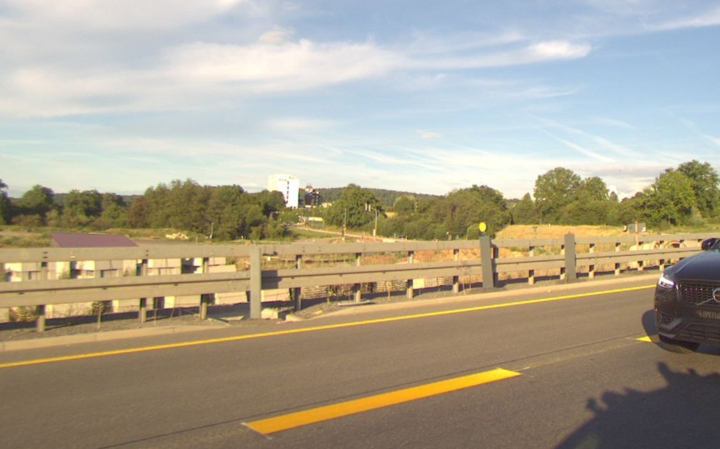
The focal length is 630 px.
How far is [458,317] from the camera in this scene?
9.99 meters

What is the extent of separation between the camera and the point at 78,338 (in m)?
8.26

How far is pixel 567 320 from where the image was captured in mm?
9581

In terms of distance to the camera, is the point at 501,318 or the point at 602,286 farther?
the point at 602,286

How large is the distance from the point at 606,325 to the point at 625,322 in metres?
0.43

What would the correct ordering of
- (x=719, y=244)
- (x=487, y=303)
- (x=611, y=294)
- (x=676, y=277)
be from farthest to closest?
(x=611, y=294) → (x=487, y=303) → (x=719, y=244) → (x=676, y=277)

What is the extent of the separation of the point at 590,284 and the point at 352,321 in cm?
771

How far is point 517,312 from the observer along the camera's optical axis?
35.1 feet

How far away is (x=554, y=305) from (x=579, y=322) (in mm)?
2024

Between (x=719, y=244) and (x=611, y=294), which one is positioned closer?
(x=719, y=244)

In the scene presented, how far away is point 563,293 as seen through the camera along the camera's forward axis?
1331cm

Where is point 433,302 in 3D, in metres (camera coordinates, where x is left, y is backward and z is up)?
(-1.41, -11.95, -1.43)

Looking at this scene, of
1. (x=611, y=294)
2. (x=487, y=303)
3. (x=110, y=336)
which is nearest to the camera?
(x=110, y=336)

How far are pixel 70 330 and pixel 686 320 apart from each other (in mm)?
7704

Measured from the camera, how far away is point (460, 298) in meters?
12.4

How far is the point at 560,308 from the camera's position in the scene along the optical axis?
10983 millimetres

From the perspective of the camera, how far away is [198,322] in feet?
32.0

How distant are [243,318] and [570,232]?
27.7 ft

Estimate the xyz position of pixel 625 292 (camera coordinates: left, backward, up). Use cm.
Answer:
(-576, -1334, -142)

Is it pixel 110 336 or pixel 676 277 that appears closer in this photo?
pixel 676 277

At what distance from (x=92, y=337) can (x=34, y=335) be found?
732 millimetres

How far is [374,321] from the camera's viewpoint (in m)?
9.80

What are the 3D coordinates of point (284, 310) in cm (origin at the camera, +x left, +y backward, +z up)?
(127, -1100, -142)
